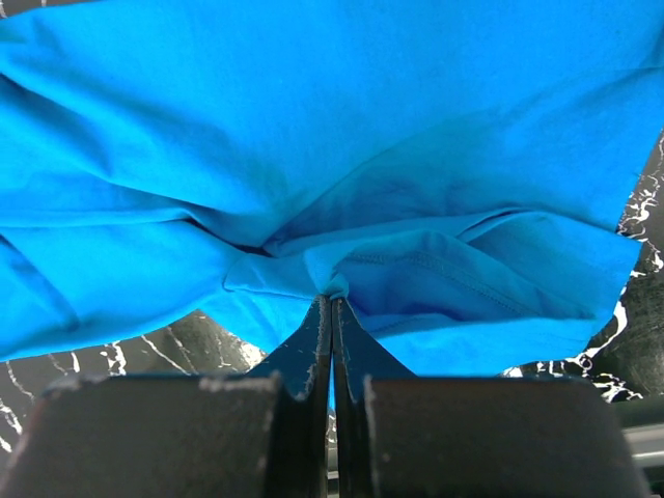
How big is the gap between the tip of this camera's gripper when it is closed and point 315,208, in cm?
8.1

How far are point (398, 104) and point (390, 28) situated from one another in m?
0.032

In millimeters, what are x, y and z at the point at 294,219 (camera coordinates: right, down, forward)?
(-23, -18, 219)

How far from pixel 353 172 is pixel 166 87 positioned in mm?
104

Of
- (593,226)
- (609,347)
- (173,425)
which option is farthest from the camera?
(609,347)

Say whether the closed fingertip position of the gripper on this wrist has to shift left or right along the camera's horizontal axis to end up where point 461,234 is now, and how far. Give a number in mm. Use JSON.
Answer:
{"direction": "right", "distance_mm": 63}

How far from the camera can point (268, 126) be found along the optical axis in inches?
8.05

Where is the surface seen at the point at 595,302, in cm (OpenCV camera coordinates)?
(12.8, 2.4, 19.9)

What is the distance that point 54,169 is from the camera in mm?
225

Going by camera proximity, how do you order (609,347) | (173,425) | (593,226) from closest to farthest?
(173,425), (593,226), (609,347)

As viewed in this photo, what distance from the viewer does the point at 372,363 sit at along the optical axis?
0.283ft

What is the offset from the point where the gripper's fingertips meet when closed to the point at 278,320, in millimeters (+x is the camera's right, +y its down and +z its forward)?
(-30, 17, 74)

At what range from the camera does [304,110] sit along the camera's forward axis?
7.86 inches

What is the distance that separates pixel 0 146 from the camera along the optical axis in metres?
0.218

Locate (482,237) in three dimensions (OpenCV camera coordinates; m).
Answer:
(0.073, -0.008, 0.202)

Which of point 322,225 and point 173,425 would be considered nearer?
point 173,425

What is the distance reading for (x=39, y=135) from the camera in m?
0.209

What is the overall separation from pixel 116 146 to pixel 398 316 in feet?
0.557

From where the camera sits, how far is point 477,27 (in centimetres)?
17.3

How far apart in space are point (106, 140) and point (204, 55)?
0.227 feet

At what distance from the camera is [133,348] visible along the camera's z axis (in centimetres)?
29.7

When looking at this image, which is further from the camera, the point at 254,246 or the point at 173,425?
the point at 254,246

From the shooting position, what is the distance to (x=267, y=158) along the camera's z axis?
0.209m

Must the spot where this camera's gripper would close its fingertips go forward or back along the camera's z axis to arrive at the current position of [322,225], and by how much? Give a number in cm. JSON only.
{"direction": "forward", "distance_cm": 6.9}

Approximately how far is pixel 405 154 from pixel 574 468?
18.6 cm

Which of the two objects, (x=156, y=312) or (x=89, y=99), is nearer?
(x=89, y=99)

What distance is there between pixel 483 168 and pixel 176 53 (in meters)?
0.160
